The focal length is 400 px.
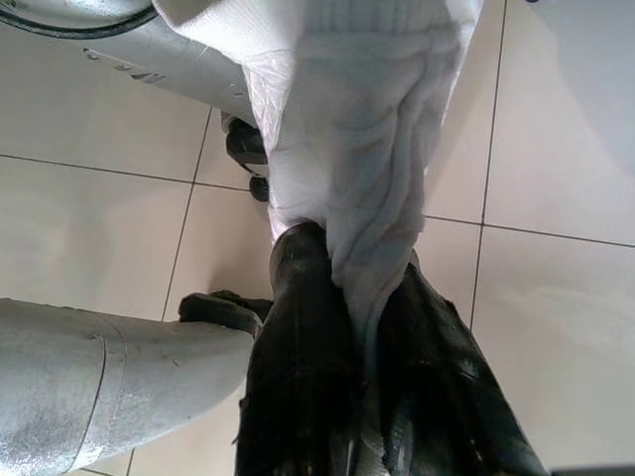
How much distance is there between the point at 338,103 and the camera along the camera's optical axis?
0.257 feet

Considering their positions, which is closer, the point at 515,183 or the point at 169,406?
the point at 169,406

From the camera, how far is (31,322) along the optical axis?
217 mm

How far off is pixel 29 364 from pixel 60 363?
0.014 meters

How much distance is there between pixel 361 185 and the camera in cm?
6.8

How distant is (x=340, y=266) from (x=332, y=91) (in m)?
0.037

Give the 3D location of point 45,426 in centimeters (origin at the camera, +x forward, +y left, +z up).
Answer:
(20.8, 14.5, -10.4)

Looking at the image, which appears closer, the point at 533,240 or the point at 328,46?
the point at 328,46

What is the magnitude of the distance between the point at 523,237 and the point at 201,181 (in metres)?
0.629

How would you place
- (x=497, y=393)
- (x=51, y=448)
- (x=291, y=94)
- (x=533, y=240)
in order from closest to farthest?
(x=497, y=393)
(x=291, y=94)
(x=51, y=448)
(x=533, y=240)

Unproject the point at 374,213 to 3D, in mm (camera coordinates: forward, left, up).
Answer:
(67, -10, 3)

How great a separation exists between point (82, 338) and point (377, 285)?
0.230 m

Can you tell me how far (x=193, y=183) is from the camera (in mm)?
830

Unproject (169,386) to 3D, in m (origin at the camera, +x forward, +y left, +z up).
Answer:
(0.275, 0.103, -0.108)

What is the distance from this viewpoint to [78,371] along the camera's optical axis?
8.75 inches

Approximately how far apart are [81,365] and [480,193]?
0.657 m

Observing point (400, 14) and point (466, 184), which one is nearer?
point (400, 14)

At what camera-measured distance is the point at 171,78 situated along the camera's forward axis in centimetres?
27.9

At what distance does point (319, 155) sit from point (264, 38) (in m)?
0.034

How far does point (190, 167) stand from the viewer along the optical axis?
0.836m

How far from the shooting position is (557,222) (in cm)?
68.0

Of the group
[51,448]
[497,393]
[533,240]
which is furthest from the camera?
[533,240]

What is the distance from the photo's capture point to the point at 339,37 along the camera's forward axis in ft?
0.256
